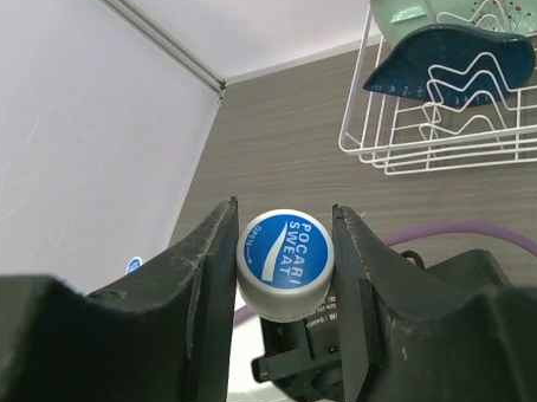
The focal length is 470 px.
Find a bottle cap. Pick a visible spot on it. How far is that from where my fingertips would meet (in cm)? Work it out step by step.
Where the fingertips would meet: pixel (287, 217), depth ≈ 14.9 cm
Bottle cap: pixel (285, 250), depth ≈ 13.2 cm
Forward = object depth - fingertip depth = 13.2 - 14.9 = -1.7 cm
Right of the fingertips ≈ 0.0 cm
Down from the fingertips ≈ 0.7 cm
Total distance = √(forward² + right² + down²) = √((-1.7)² + 0.0² + 0.7²) = 1.8 cm
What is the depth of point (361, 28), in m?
0.84
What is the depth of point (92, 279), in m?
0.85
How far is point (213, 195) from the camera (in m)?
0.89
